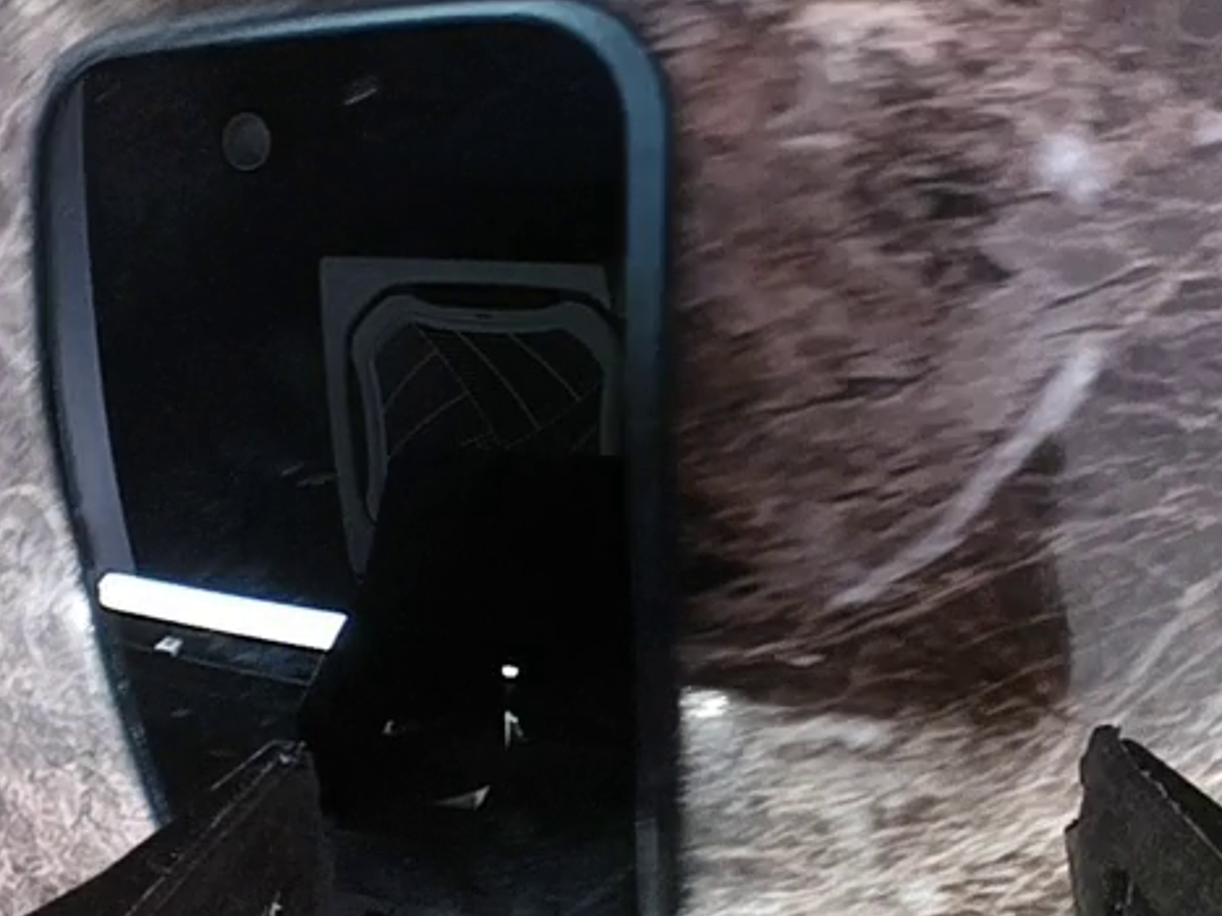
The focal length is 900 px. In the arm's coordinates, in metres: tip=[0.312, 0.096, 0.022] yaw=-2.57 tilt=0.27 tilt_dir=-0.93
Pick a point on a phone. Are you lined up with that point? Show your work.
Phone: at (351, 234)
Spot straight below the gripper: (703, 752)
Error right in the picture ≈ -0.038 m
Error up in the picture ≈ 0.064 m
Picture right, in the arm's axes = (cos(yaw), sin(yaw)) = (cos(-2.57), sin(-2.57)) = (-0.841, -0.541)
Picture up, in the arm's axes = (-sin(yaw), cos(yaw)) = (0.541, -0.841)
Move = error right × picture right + error up × picture up = -0.038 × (-0.841, -0.541) + 0.064 × (0.541, -0.841) = (0.067, -0.033) m
Goal = tip + move = (0.312, 0.096) + (0.067, -0.033) = (0.379, 0.063) m
Length of the move = √(0.067² + (-0.033)²) = 0.075 m
Lined up (within 0.02 m)? 0.075 ≥ 0.02, so no
